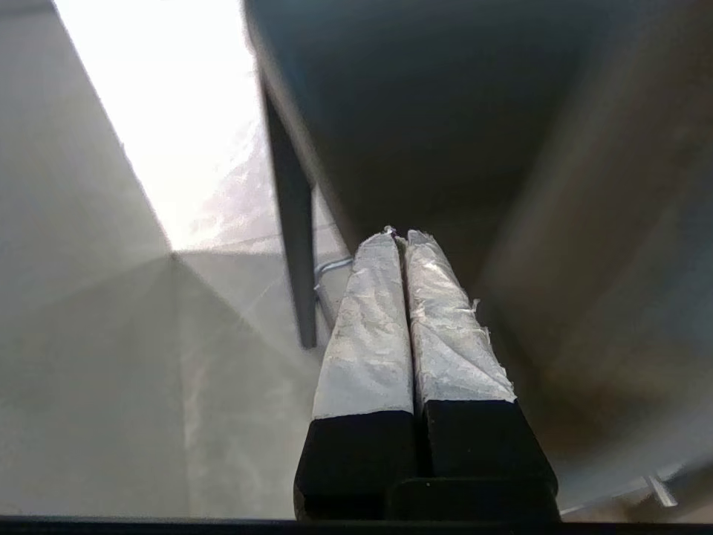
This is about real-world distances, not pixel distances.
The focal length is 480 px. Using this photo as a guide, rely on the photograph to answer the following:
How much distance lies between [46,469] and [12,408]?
0.056 metres

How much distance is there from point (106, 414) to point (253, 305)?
1.483 ft

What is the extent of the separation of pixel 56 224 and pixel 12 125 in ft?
0.279

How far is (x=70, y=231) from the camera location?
0.447 meters

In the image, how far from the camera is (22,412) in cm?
31.2

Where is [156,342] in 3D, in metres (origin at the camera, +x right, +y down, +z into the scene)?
(-0.283, 0.105, 0.676)

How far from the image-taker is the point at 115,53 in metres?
1.428

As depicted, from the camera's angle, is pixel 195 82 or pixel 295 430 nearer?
pixel 295 430

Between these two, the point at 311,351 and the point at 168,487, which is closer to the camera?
the point at 168,487

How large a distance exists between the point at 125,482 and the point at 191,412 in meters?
0.305

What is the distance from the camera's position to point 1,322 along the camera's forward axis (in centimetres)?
30.8

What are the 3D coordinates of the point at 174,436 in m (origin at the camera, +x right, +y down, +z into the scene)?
(-0.260, 0.240, 0.679)

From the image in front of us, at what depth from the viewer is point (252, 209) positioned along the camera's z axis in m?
1.049

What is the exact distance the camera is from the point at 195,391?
78.7 cm

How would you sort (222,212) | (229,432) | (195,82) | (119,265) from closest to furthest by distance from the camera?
1. (119,265)
2. (229,432)
3. (222,212)
4. (195,82)

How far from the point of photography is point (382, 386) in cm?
8.4

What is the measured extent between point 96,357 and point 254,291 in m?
0.466

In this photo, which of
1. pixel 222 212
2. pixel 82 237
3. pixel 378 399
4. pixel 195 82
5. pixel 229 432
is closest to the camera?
pixel 378 399

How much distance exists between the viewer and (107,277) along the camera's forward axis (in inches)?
20.73

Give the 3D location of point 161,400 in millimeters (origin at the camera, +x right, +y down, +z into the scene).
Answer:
(-264, 179, 646)

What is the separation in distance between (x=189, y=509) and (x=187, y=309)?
13.66 inches

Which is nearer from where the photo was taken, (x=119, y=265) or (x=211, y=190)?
(x=119, y=265)

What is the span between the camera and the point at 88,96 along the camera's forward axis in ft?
1.879
